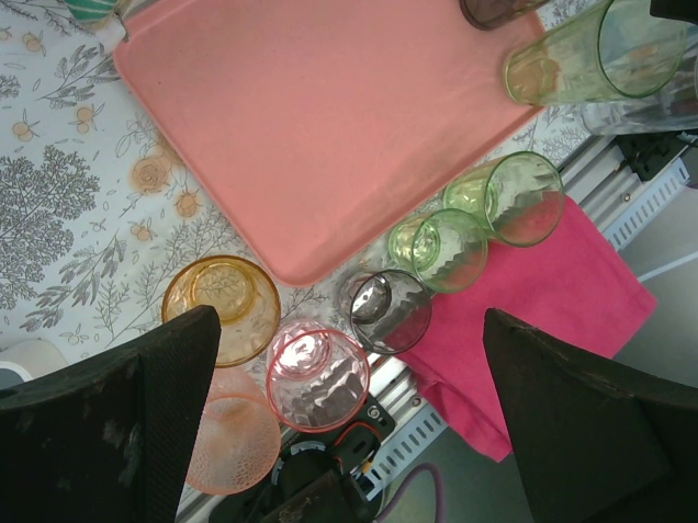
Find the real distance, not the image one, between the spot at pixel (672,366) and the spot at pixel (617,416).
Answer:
Approx. 25.1 inches
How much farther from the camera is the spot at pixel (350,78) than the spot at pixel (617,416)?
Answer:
Approx. 13.1 inches
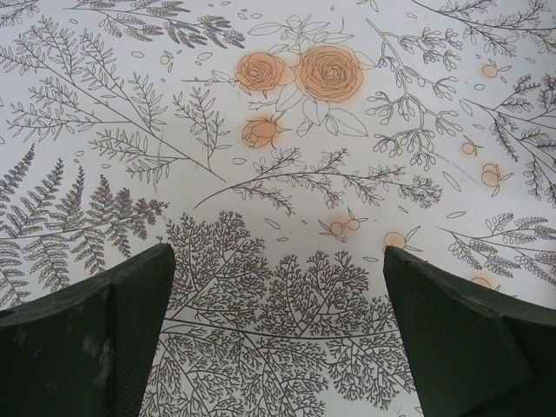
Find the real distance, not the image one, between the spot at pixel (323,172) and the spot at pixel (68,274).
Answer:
Approx. 5.5 inches
